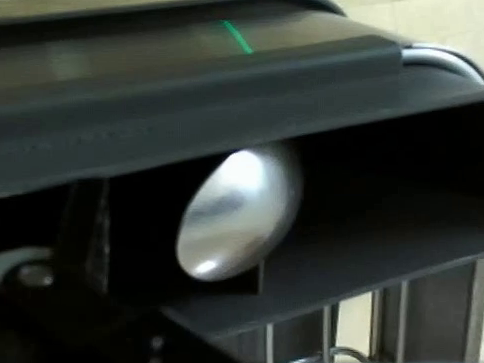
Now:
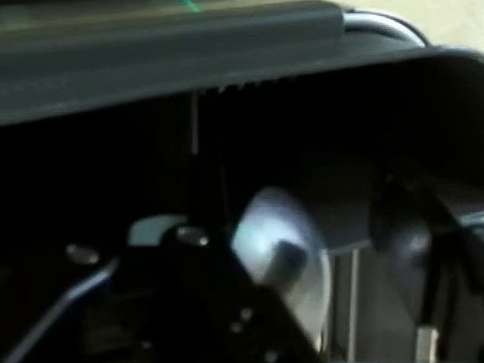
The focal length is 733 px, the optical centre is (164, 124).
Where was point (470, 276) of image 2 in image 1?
on the gripper
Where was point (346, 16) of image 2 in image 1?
[404, 52]
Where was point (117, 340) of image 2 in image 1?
on the gripper
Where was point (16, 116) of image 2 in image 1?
[108, 171]
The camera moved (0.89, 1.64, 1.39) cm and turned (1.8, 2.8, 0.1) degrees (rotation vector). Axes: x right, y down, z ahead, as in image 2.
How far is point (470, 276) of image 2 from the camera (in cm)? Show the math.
Same point in image 1: it moves with the camera, so can't triangulate
Depth by eye ≈ 11.1 cm
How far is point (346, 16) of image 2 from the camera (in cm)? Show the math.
Same point in image 1: (404, 52)
Lens distortion: small
Corrected for the turn = (404, 52) rotated by (-1.8, -2.8, -0.1) degrees = (364, 76)
Shift in y = 76 - 16 = 60 px
Pixels from centre = 76 - 124 = -48 px
Depth = (focal length * move down - pixels from centre * move ahead) / shift = (733 * 1.64 - (-48) * 1.39) / 60 = (1202.12 - (-66.72)) / 60 = 1268.84 / 60 = 21.1 cm
